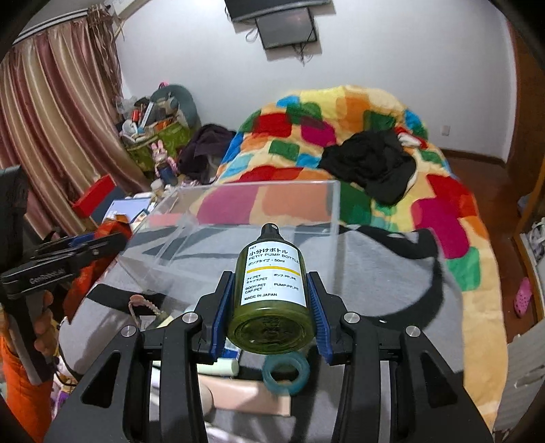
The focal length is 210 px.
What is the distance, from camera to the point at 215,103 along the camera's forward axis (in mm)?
1586

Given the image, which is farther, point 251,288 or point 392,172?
point 392,172

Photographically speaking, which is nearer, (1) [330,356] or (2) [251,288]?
(1) [330,356]

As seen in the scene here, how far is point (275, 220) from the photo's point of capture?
0.305 m

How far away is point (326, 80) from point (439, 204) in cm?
136.5

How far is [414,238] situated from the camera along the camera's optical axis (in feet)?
0.769

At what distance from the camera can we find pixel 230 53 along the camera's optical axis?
1232 millimetres

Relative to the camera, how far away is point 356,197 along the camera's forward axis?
47.6 centimetres

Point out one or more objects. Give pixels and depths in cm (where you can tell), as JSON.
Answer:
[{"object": "teal tape ring", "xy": [286, 373]}, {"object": "small green pump bottle", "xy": [273, 293], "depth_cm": 8.4}, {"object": "white tube", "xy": [218, 367]}]

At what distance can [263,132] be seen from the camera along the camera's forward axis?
0.747 m

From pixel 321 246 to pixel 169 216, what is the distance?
23.3cm

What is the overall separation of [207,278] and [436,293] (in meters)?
0.237

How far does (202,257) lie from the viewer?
0.965 ft

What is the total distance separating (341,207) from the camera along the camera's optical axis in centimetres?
43.7

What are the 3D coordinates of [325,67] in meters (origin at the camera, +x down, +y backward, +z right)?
(-1.172, -1.193, 0.424)

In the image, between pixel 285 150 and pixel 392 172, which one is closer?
pixel 392 172

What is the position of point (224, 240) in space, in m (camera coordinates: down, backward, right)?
(0.021, -0.314, -0.065)

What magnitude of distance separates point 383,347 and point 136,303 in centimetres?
29.2
